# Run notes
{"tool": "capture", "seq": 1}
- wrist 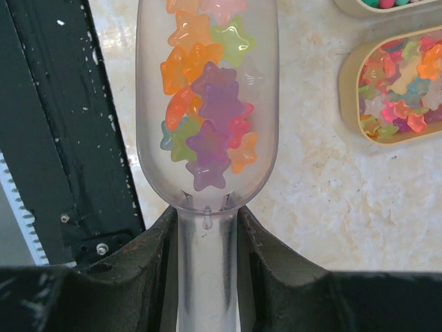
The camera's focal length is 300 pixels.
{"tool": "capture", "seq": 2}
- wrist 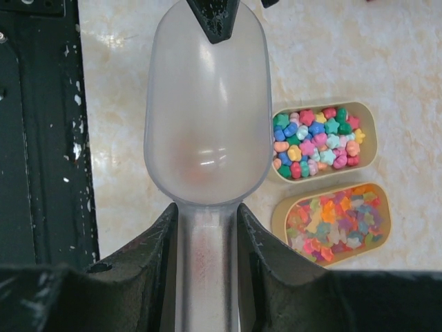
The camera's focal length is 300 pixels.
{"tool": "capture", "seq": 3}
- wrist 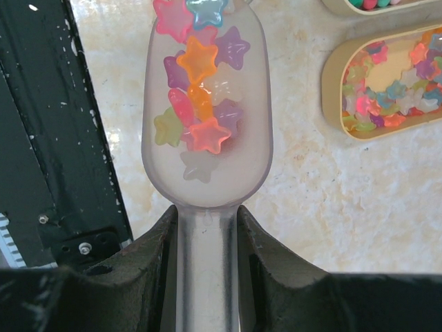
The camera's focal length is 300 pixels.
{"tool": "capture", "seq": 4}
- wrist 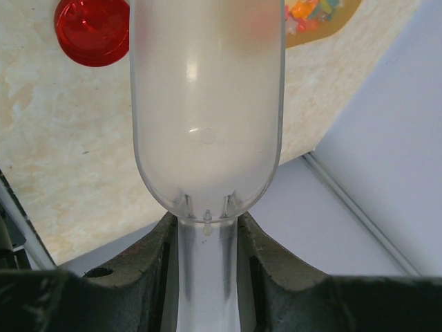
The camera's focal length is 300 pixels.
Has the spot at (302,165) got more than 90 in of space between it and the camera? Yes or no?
no
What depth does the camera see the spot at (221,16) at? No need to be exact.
~4 in
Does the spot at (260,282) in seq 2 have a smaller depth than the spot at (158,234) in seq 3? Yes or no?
yes
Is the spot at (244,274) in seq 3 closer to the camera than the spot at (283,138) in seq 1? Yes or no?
yes
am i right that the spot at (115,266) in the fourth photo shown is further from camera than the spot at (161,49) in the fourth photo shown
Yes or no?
no
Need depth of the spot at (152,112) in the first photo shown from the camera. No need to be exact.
~5 in
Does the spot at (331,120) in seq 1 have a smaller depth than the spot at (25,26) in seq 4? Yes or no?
no
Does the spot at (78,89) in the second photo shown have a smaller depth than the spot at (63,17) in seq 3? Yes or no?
no
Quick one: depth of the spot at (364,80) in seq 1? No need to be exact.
~12 in
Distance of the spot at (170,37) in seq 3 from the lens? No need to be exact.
~5 in
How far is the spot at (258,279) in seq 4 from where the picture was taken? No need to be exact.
~3 in
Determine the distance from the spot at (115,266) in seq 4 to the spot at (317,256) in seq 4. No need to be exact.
~29 in
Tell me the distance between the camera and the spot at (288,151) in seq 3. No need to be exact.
~14 in
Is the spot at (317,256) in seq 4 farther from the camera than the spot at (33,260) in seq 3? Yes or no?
yes
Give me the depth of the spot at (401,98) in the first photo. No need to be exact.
~12 in
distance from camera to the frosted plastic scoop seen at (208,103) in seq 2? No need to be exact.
~5 in
